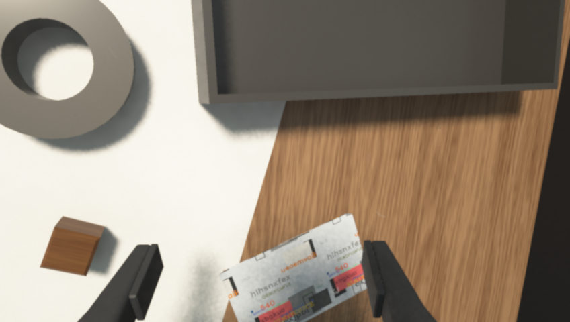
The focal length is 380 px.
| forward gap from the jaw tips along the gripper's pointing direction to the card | 6.4 cm |
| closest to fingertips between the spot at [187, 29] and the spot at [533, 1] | The spot at [187, 29] |
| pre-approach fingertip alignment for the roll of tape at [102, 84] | Left: 6.9 cm / up: 3.8 cm |
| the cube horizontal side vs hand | Left |
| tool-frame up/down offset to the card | Down: 8.2 cm |
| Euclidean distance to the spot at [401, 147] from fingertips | 14.1 cm |
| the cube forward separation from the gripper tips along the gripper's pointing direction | 2.8 cm |
